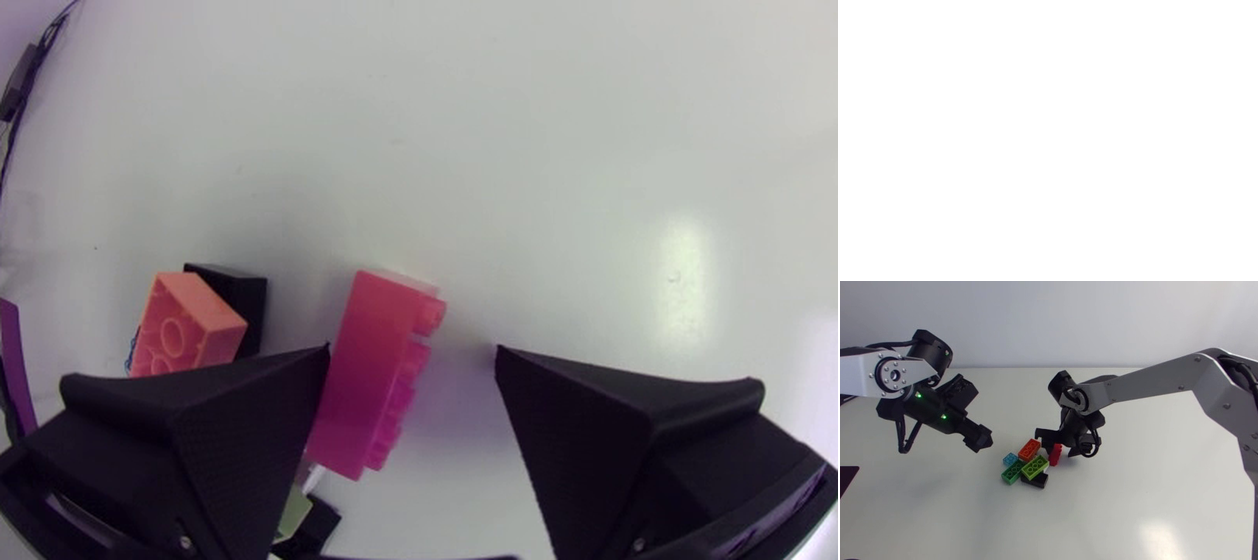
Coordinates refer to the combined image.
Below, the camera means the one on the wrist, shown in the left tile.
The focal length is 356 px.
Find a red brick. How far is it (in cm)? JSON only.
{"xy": [377, 374], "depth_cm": 9.5}
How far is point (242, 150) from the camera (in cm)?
14.0
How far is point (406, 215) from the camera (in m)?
0.123
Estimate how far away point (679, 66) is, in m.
0.102
